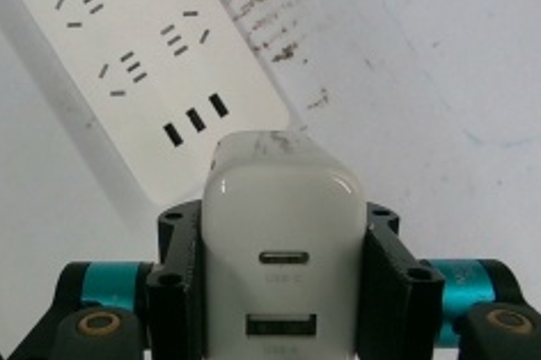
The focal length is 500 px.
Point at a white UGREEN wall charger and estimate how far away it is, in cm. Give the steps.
Location: (285, 209)
Endpoints: (207, 271), (358, 271)
Apparent span = 358 − 207 = 151 px
Physical span ≈ 2.9 cm
Distance = focal length × physical span ÷ apparent span = 500 × 2.9 ÷ 151 = 9.6 cm
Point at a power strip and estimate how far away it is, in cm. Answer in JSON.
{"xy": [129, 14], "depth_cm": 25.7}
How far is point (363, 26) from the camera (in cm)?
28.2
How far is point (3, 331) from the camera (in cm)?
30.0
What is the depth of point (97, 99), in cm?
26.1
